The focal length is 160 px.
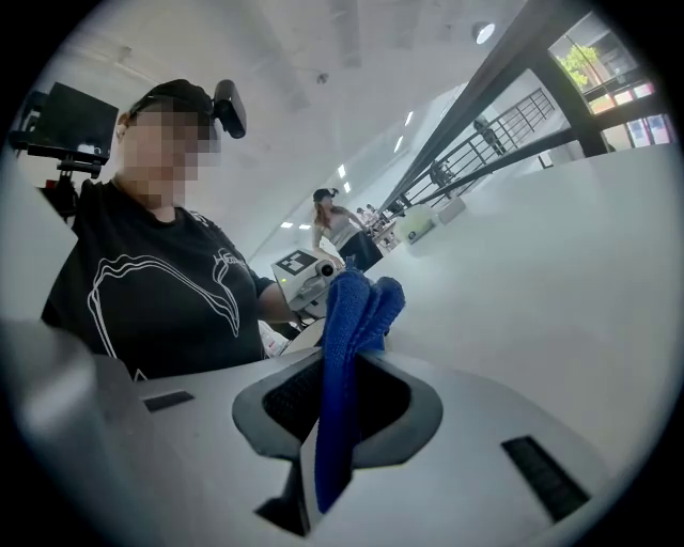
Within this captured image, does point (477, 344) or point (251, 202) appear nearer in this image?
point (477, 344)

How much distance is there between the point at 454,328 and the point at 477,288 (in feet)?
0.190

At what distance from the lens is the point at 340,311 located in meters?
0.098

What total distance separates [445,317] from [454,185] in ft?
2.591

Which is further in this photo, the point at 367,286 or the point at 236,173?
the point at 236,173

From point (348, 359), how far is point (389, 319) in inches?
1.40

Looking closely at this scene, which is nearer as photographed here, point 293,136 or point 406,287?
point 406,287

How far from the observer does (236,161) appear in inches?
96.23

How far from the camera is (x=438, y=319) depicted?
171mm

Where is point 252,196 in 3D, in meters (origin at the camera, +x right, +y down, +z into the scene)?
(-2.034, -1.701, 3.215)

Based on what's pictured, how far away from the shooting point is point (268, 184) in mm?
3214

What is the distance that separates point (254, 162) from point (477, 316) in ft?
12.807

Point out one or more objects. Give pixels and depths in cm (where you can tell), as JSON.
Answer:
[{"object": "folded blue fabric cloth", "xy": [358, 303], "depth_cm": 9.9}, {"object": "white tabletop", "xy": [555, 279]}]

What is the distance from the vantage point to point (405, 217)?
19.60 inches

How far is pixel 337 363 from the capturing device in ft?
0.287

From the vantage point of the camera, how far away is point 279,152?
2.762m

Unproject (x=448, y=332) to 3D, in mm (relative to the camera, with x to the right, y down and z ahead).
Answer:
(111, 65, 145)

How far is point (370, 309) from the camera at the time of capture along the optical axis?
10.0 centimetres
